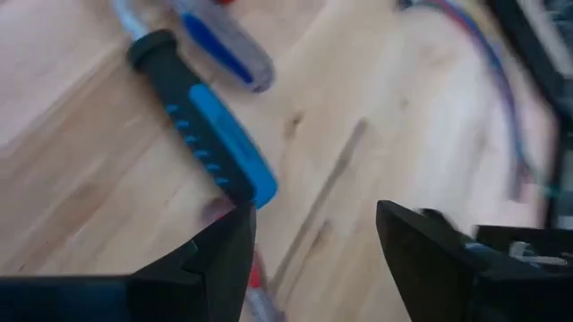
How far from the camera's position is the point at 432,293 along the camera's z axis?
6.9 centimetres

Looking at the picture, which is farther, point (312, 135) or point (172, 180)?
point (312, 135)

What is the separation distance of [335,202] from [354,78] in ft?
0.394

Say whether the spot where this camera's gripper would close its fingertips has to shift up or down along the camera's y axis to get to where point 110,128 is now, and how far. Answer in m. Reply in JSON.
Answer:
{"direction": "up", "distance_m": 0.038}

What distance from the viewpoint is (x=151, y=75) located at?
0.531 feet

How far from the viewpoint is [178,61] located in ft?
0.536

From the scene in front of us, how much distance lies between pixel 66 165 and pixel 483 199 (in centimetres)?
42.5

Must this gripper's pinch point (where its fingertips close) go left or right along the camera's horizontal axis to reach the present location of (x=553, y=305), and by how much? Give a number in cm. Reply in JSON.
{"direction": "right", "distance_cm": 2.8}

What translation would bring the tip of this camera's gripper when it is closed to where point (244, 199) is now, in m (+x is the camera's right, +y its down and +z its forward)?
(-0.036, 0.004, 0.065)

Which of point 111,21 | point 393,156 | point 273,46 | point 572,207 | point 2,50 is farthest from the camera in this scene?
point 572,207

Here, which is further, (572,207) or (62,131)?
(572,207)

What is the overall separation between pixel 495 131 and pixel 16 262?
506 millimetres

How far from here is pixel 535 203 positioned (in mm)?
436

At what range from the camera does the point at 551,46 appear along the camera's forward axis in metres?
0.515

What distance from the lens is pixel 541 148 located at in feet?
1.543

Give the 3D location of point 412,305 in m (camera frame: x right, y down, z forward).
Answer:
(0.034, 0.039, 0.079)

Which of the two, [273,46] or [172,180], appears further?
[273,46]

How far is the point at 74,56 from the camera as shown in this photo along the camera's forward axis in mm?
162

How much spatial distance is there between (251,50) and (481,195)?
339mm

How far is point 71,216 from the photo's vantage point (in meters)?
0.152

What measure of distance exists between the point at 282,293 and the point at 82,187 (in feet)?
0.474

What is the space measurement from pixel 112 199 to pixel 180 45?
0.355ft

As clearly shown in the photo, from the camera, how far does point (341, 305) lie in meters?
0.232

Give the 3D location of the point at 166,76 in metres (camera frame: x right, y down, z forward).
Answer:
(-0.067, -0.048, 0.161)

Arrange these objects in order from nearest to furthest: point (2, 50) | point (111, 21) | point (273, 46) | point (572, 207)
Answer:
point (2, 50) → point (111, 21) → point (273, 46) → point (572, 207)

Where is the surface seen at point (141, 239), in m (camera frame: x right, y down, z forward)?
(-0.085, 0.045, 0.167)

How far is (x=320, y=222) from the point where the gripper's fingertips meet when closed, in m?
0.128
